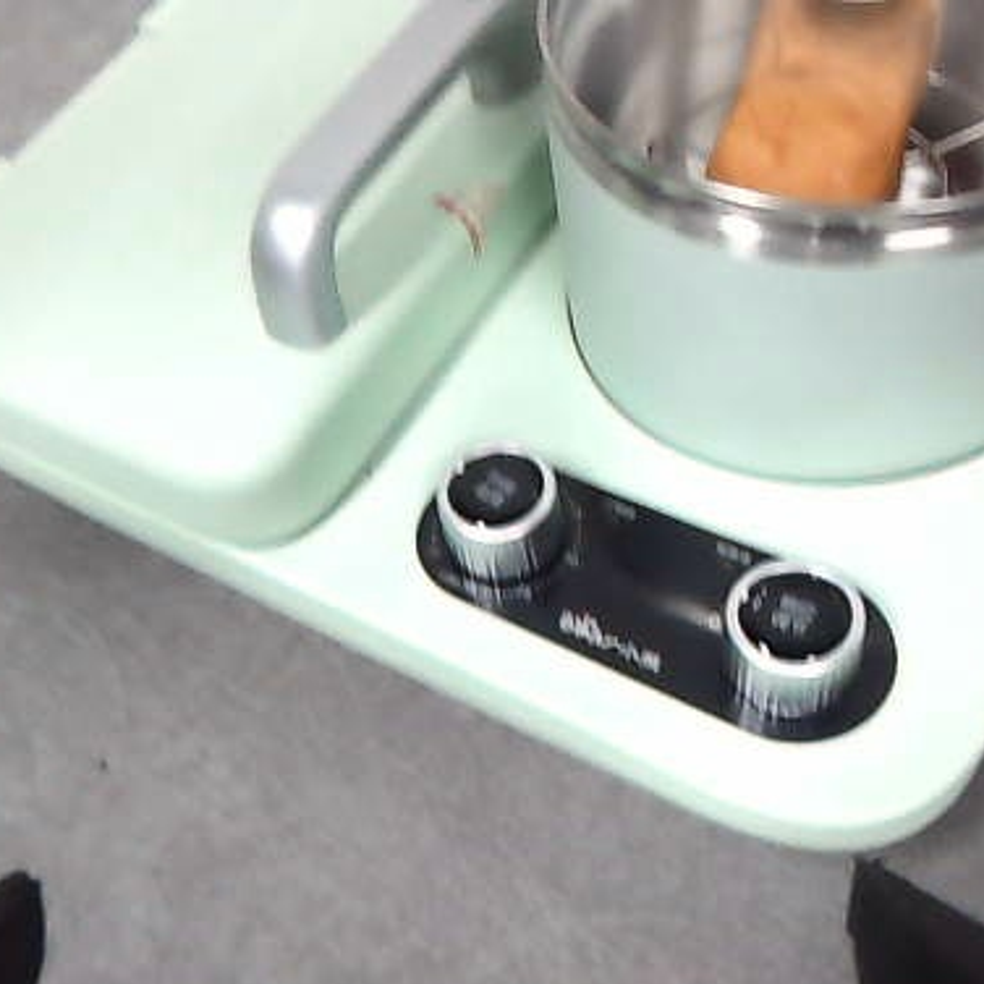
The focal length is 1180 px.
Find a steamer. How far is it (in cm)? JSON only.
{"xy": [843, 325], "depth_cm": 27.4}
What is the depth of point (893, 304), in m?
0.267
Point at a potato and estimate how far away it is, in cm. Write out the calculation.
Pixel: (817, 105)
Endpoints: (747, 67), (913, 115)
Apparent span = √((913 − 747)² + (115 − 67)²) = 173 px
Real span ≈ 4.2 cm
Distance = focal length × real span ÷ apparent span = 1180 × 4.2 ÷ 173 = 28.6 cm
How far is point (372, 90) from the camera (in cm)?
32.7
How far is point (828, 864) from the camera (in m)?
0.327
